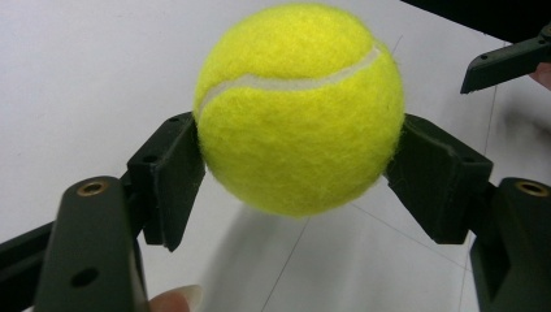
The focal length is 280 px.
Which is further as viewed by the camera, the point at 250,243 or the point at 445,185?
the point at 250,243

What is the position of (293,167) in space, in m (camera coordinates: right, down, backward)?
(0.004, 0.002, -0.063)

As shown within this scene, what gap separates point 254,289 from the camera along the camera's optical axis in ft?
0.467

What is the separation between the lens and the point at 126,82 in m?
0.198

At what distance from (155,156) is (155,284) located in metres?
0.096

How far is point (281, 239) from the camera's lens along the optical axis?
0.516 feet

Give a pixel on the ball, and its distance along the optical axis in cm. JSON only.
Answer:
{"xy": [299, 108], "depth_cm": 5.9}

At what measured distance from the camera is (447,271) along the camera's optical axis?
161 millimetres

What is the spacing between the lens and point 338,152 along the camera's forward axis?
0.203 feet

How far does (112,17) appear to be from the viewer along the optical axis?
230 millimetres

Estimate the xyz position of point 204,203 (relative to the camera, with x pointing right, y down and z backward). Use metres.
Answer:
(-0.041, 0.027, -0.162)

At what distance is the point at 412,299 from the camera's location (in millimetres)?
151

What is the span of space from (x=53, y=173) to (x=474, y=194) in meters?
0.196

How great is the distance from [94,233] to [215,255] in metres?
0.100

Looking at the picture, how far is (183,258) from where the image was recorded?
145mm

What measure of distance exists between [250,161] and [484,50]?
326 mm

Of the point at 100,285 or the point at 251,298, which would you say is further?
the point at 251,298

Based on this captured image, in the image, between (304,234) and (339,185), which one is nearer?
(339,185)
